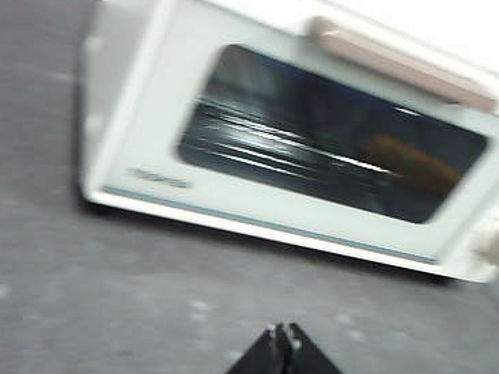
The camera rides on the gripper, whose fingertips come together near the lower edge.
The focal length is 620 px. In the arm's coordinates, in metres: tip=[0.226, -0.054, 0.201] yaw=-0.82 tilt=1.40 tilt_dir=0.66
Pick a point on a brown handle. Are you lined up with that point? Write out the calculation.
Brown handle: pixel (337, 41)
Where the gripper would land, going straight down: below the picture
Offset right in the picture ~ 0.028 m
Offset up in the picture ~ 0.244 m
Picture right, in the arm's axes = (cos(yaw), sin(yaw)) = (cos(-0.82), sin(-0.82)) = (0.682, -0.731)
Picture up, in the arm's axes = (-sin(yaw), cos(yaw)) = (0.731, 0.682)
Move = offset right * picture right + offset up * picture up = 0.028 * (0.682, -0.731) + 0.244 * (0.731, 0.682) = (0.197, 0.146) m
Goal = tip + move = (0.226, -0.054) + (0.197, 0.146) = (0.423, 0.092) m
Distance to move = sqrt(0.197**2 + 0.146**2) = 0.245 m
Lined up (within 0.02 m)? 0.245 >= 0.02, so no
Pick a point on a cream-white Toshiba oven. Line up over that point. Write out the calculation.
Cream-white Toshiba oven: pixel (352, 163)
Where the gripper would land, going straight down: below the picture
Offset right in the picture ~ 0.089 m
Offset up in the picture ~ 0.300 m
Picture right, in the arm's axes = (cos(yaw), sin(yaw)) = (cos(-0.82), sin(-0.82)) = (0.682, -0.731)
Picture up, in the arm's axes = (-sin(yaw), cos(yaw)) = (0.731, 0.682)
Move = offset right * picture right + offset up * picture up = 0.089 * (0.682, -0.731) + 0.300 * (0.731, 0.682) = (0.280, 0.140) m
Goal = tip + move = (0.226, -0.054) + (0.280, 0.140) = (0.506, 0.086) m
Distance to move = sqrt(0.280**2 + 0.140**2) = 0.313 m
Lined up before moving (within 0.02 m)? 0.313 >= 0.02, so no
